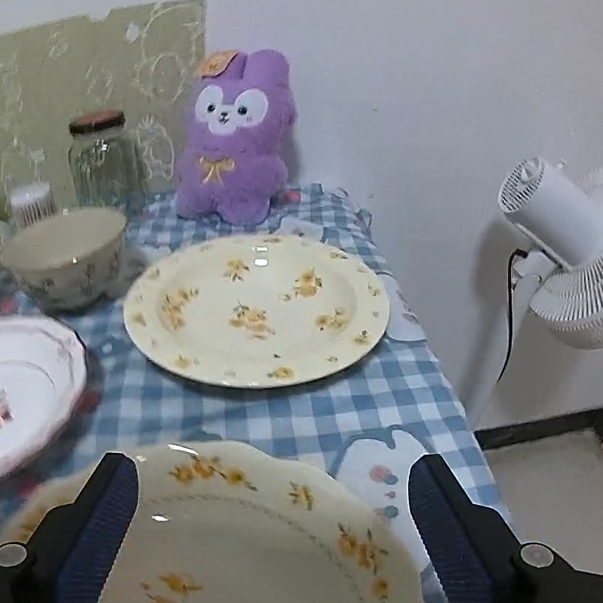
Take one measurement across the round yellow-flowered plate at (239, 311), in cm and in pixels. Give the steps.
Real span ≈ 20.1 cm
Opposite edges: (124, 311), (389, 311)
Span in the image = 389 - 124 = 265 px
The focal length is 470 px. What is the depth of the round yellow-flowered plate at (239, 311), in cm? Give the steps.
Distance = focal length * real span / span in the image = 470 * 20.1 / 265 = 35.6 cm
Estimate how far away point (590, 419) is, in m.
1.124
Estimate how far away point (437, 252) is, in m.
0.735
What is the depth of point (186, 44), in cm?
50.6
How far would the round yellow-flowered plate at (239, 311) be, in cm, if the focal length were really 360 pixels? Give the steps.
Distance = focal length * real span / span in the image = 360 * 20.1 / 265 = 27.3 cm
